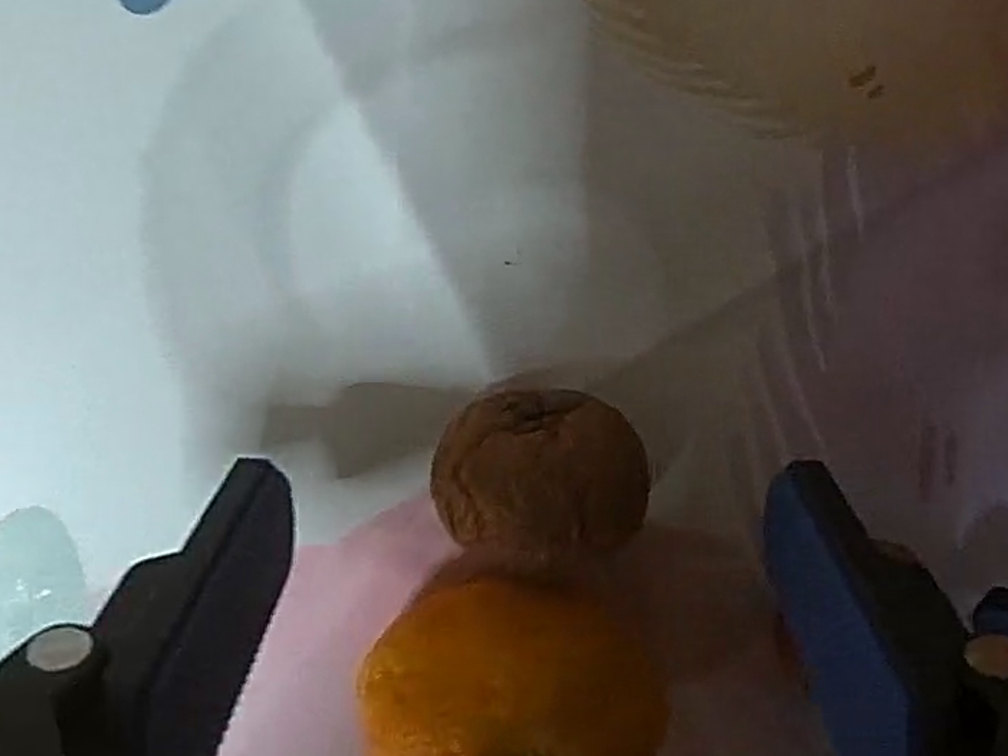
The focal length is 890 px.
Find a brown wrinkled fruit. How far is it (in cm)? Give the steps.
Location: (541, 475)
Endpoints: (430, 477), (650, 477)
Span in pixels = 650 - 430 = 220 px
True span: about 3.3 cm
Distance = focal length * true span / span in pixels = 890 * 3.3 / 220 = 13.3 cm
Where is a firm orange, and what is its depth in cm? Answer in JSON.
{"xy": [509, 702], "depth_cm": 11.2}
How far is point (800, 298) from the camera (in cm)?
15.9
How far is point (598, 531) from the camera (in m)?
0.125
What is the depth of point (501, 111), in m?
0.150
